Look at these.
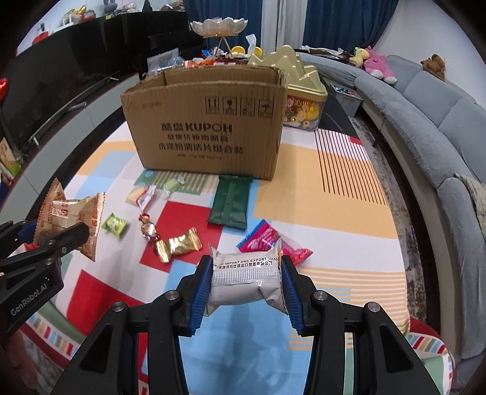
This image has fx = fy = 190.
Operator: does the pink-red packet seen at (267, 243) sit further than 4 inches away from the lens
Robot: yes
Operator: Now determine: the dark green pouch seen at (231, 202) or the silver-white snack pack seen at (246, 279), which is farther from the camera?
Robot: the dark green pouch
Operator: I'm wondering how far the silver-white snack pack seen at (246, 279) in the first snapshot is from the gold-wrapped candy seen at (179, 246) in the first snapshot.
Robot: about 5.6 inches
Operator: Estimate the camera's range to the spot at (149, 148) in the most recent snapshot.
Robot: about 10.2 inches
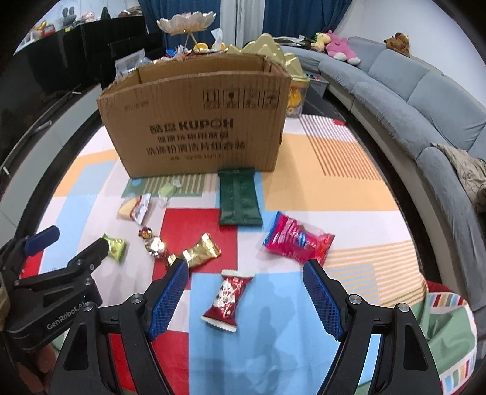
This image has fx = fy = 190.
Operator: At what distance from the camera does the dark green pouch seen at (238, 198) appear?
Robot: about 9.4 inches
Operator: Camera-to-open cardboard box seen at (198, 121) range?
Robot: about 7.6 inches
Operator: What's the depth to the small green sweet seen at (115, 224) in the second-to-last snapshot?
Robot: about 8.9 inches
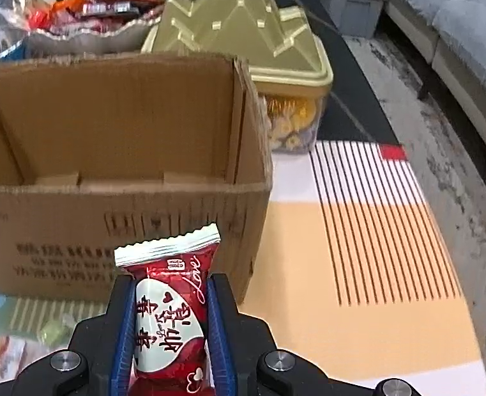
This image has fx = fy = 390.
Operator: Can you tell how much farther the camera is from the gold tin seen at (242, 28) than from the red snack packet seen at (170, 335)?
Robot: about 10.3 inches
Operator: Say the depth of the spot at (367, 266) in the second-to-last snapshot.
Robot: about 7.7 inches
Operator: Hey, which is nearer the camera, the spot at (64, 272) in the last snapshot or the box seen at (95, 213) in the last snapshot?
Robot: the box seen at (95, 213) in the last snapshot
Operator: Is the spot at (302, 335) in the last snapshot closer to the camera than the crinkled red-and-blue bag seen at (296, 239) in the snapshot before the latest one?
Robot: no
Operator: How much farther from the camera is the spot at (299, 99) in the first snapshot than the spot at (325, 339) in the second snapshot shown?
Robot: 7.6 inches
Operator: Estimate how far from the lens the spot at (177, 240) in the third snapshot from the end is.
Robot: about 8.6 inches
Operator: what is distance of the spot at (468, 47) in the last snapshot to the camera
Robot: about 36.1 inches
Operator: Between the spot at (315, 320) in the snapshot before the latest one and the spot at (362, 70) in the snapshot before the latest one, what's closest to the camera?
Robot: the spot at (315, 320) in the snapshot before the latest one
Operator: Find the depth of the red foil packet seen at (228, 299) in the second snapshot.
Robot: about 6.2 inches
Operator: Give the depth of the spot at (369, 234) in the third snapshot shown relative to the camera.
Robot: about 15.4 inches
